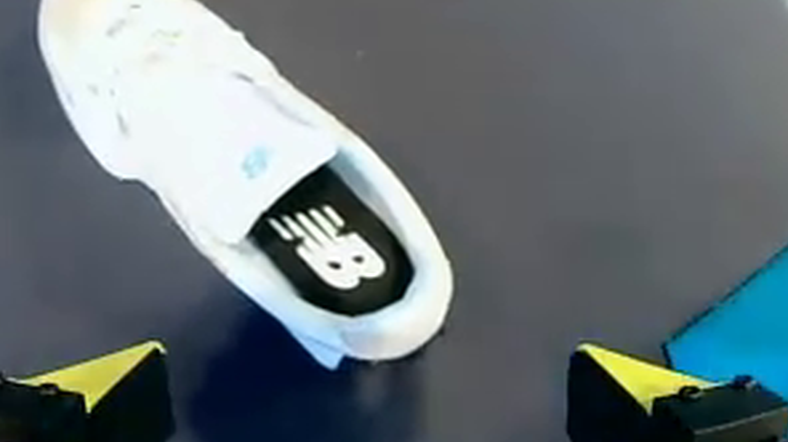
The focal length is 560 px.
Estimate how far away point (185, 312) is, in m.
0.31
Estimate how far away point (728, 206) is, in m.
0.39
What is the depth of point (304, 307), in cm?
24.3
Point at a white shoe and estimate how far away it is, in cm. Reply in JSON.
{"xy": [315, 248], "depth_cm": 28.7}
